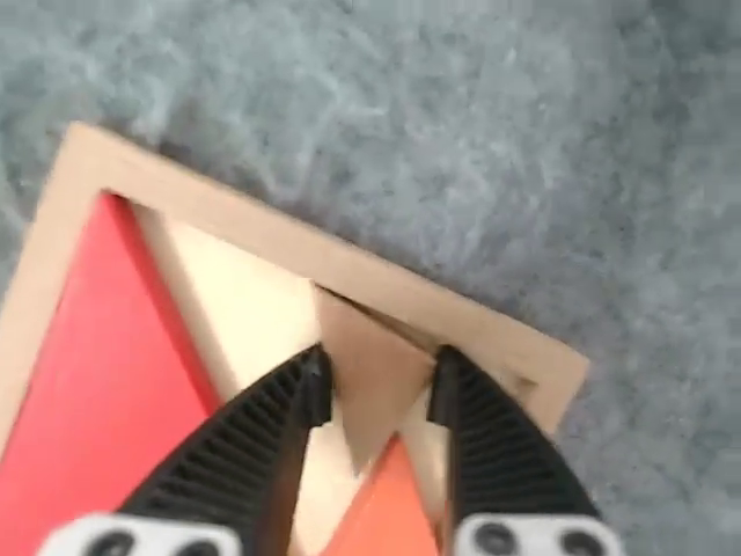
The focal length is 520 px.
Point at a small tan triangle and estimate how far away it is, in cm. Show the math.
Position in the image: (382, 371)
Edges: (335, 380), (432, 356)
Span in the image = sqrt((432 - 335)^2 + (380 - 356)^2) = 100 px
Real span ≈ 2.3 cm
Depth = focal length * real span / span in the image = 520 * 2.3 / 100 = 12.0 cm
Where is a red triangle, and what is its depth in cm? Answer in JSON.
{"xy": [119, 388], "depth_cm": 11.3}
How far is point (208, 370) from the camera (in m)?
0.122
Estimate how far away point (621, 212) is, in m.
0.122
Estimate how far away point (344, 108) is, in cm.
11.3
